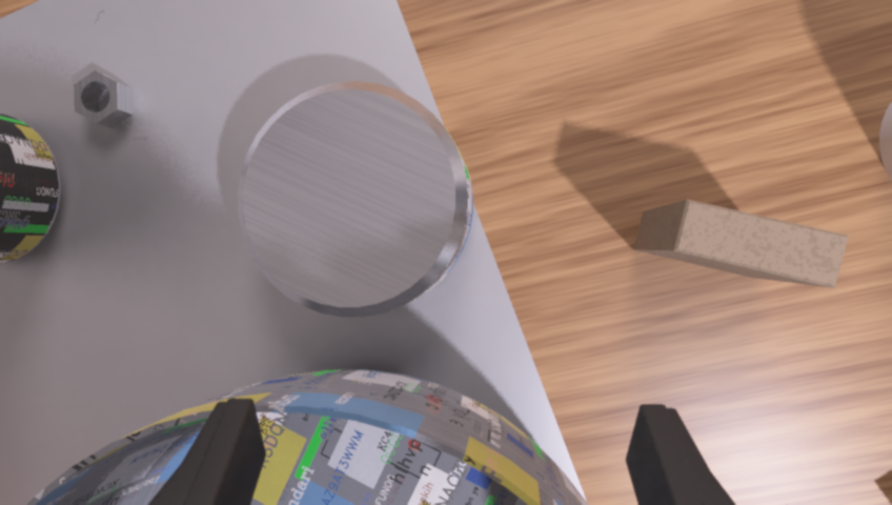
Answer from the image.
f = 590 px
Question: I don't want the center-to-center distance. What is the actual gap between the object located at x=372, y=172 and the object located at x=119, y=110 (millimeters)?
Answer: 69

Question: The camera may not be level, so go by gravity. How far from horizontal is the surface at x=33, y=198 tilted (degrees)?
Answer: 90

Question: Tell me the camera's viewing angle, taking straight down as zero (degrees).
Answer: 6

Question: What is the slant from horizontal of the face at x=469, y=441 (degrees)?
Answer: 90

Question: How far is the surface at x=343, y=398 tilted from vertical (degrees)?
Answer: 1

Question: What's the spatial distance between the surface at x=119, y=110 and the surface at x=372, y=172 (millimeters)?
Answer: 121

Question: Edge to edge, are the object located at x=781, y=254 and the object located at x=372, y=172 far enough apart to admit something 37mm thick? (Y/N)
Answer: Y

